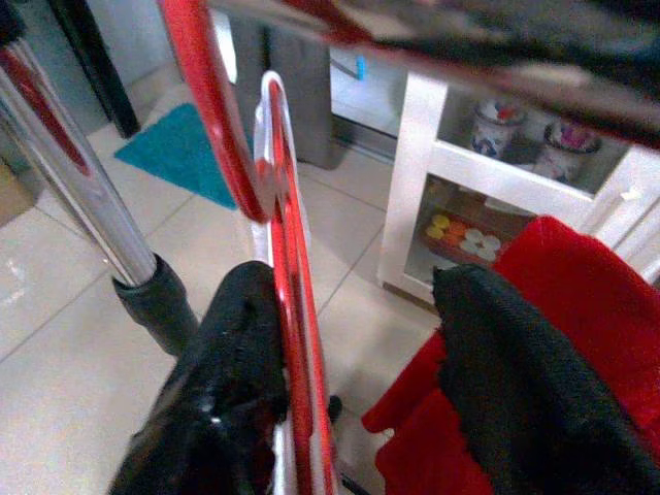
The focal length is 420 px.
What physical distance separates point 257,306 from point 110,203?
0.457 ft

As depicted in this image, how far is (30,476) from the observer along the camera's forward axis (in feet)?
2.528

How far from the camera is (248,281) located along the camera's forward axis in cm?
8.0

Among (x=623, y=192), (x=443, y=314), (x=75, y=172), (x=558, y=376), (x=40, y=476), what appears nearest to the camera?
(x=558, y=376)

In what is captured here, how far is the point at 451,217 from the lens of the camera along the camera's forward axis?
0.944 meters

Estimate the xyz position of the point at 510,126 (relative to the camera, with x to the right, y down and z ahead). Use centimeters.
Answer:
(30.8, -19.5, 71.2)

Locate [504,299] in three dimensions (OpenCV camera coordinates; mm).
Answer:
(32, 11, 77)

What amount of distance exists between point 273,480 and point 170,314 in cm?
18.9

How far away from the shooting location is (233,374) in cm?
6.1

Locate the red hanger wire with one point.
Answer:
(291, 309)

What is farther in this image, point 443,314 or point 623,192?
point 623,192

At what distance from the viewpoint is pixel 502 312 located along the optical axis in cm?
7.4

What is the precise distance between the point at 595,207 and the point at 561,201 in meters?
0.044

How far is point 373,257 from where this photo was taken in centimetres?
104.5

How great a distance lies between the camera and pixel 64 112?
0.156 metres

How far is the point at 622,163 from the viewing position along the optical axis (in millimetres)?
503

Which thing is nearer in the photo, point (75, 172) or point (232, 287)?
point (232, 287)
